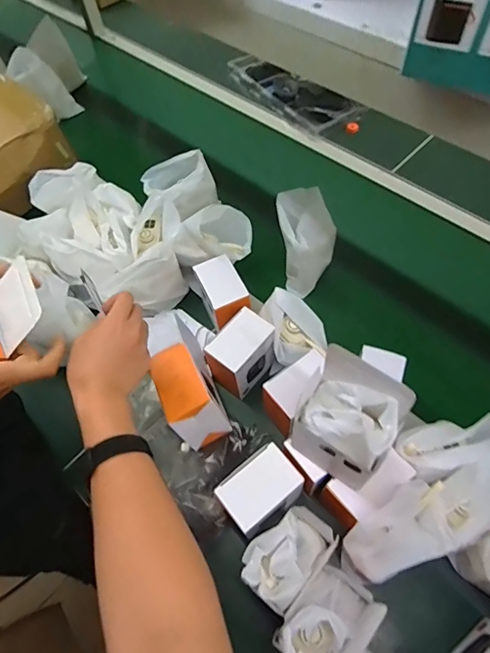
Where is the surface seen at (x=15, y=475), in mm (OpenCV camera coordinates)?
(-311, 201, 581)

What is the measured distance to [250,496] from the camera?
0.530 m

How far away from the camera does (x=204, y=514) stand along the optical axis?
59.7 centimetres

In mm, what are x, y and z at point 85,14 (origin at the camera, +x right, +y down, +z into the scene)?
(-477, -935, 1287)

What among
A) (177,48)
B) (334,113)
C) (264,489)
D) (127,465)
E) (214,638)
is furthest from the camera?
(177,48)

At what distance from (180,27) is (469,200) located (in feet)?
3.144

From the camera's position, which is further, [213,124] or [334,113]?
[213,124]

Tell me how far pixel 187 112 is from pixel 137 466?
1064 millimetres

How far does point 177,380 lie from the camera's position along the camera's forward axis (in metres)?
0.599

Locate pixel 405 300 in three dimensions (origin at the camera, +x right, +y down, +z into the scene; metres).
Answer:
(0.310, -0.050, 0.828)

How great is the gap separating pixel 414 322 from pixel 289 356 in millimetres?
302

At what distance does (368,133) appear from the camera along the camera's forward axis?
1.053m

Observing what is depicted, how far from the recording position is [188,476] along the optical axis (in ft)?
1.921

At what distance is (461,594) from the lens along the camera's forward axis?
0.547 meters

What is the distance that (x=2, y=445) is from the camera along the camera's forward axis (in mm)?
578

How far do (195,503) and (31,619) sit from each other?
2.467 feet

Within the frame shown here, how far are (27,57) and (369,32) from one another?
984 millimetres

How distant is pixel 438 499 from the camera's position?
0.520 meters

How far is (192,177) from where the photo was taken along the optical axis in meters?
0.813

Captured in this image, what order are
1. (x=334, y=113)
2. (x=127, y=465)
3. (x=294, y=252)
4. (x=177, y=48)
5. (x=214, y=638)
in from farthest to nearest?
(x=177, y=48) > (x=334, y=113) > (x=294, y=252) > (x=127, y=465) > (x=214, y=638)

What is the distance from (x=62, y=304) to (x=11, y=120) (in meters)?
0.465

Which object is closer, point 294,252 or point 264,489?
point 264,489

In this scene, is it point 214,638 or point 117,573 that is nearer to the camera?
point 214,638
